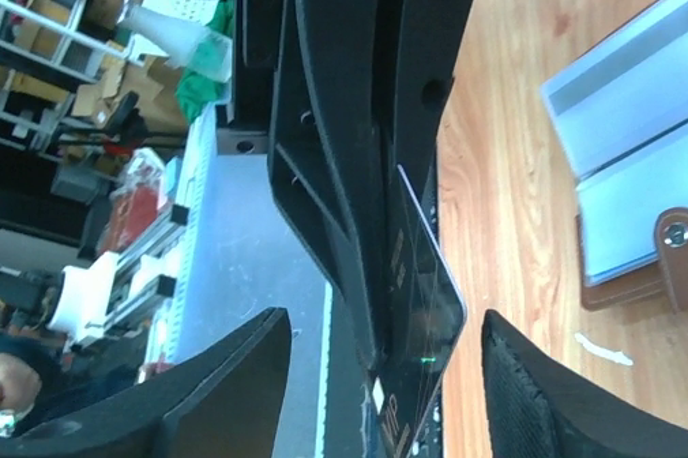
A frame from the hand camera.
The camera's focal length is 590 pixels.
Distance from the claw tips to the dark credit card @ (427, 315) is estimated at fifteen millimetres.
To be level with the brown card holder @ (683, 274), the gripper must still advance sixty millimetres.
The lateral correction needed for the brown card holder @ (683, 274) is to the right.
